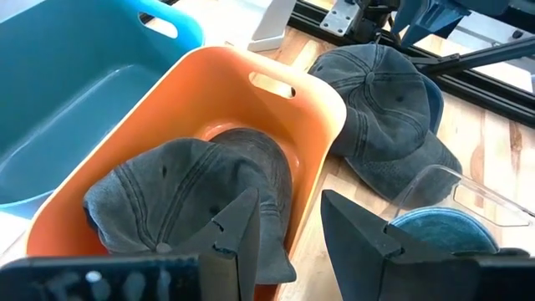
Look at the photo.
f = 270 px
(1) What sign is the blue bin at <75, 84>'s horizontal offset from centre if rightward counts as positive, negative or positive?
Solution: negative
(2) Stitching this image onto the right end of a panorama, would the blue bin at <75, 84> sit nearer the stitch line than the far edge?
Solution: yes
